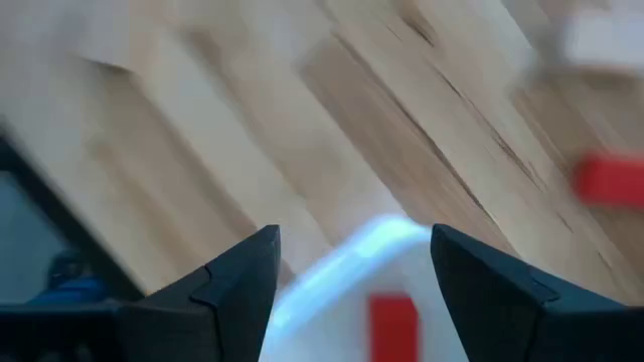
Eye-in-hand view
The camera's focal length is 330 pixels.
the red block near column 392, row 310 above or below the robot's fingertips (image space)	Below
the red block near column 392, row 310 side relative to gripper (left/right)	Right
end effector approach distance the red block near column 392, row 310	7 cm
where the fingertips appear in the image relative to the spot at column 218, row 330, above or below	Above
